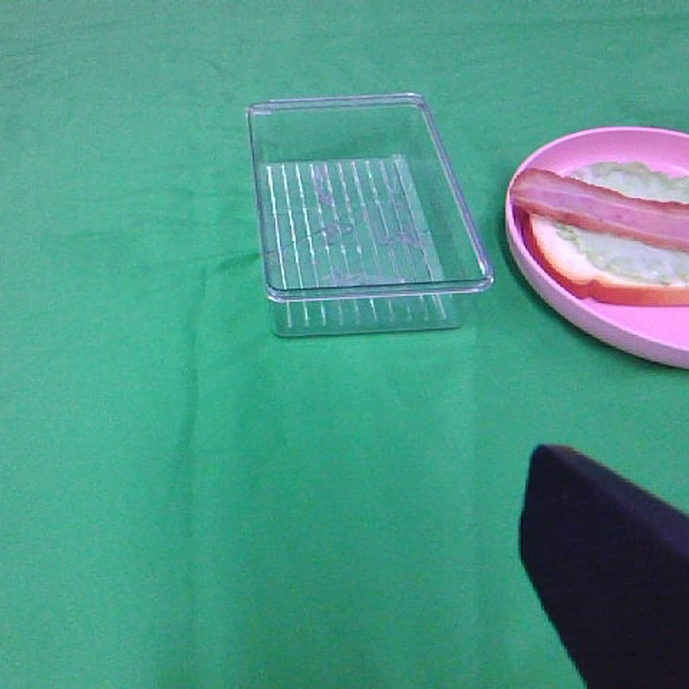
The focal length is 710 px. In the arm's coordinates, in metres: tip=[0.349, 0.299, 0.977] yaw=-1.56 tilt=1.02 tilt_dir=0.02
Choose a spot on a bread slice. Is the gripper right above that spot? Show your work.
Bread slice: pixel (559, 257)
Going straight down, the gripper lands: below the picture
Error right in the picture ≈ 0.204 m
Error up in the picture ≈ 0.258 m
Picture right, in the arm's axes = (cos(yaw), sin(yaw)) = (cos(-1.56), sin(-1.56)) = (0.011, -1.000)
Picture up, in the arm's axes = (-sin(yaw), cos(yaw)) = (1.000, 0.011)
Move = error right * picture right + error up * picture up = 0.204 * (0.011, -1.000) + 0.258 * (1.000, 0.011) = (0.260, -0.201) m
Target = tip + move = (0.349, 0.299) + (0.260, -0.201) = (0.609, 0.098) m
Distance to move = sqrt(0.260^2 + (-0.201)^2) = 0.329 m
Lined up (within 0.02 m)? 0.329 >= 0.02, so no
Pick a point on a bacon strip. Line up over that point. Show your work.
Bacon strip: pixel (566, 200)
Going straight down, the gripper lands: below the picture
Error right in the picture ≈ 0.218 m
Error up in the picture ≈ 0.303 m
Picture right, in the arm's axes = (cos(yaw), sin(yaw)) = (cos(-1.56), sin(-1.56)) = (0.011, -1.000)
Picture up, in the arm's axes = (-sin(yaw), cos(yaw)) = (1.000, 0.011)
Move = error right * picture right + error up * picture up = 0.218 * (0.011, -1.000) + 0.303 * (1.000, 0.011) = (0.305, -0.215) m
Target = tip + move = (0.349, 0.299) + (0.305, -0.215) = (0.654, 0.084) m
Distance to move = sqrt(0.305^2 + (-0.215)^2) = 0.373 m
Lined up already (within 0.02 m)? 0.373 >= 0.02, so no
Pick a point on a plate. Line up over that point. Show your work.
Plate: pixel (658, 333)
Going straight down, the gripper lands: below the picture
Error right in the picture ≈ 0.256 m
Error up in the picture ≈ 0.209 m
Picture right, in the arm's axes = (cos(yaw), sin(yaw)) = (cos(-1.56), sin(-1.56)) = (0.011, -1.000)
Picture up, in the arm's axes = (-sin(yaw), cos(yaw)) = (1.000, 0.011)
Move = error right * picture right + error up * picture up = 0.256 * (0.011, -1.000) + 0.209 * (1.000, 0.011) = (0.212, -0.254) m
Target = tip + move = (0.349, 0.299) + (0.212, -0.254) = (0.561, 0.045) m
Distance to move = sqrt(0.212^2 + (-0.254)^2) = 0.331 m
Lined up already (within 0.02 m)? 0.331 >= 0.02, so no
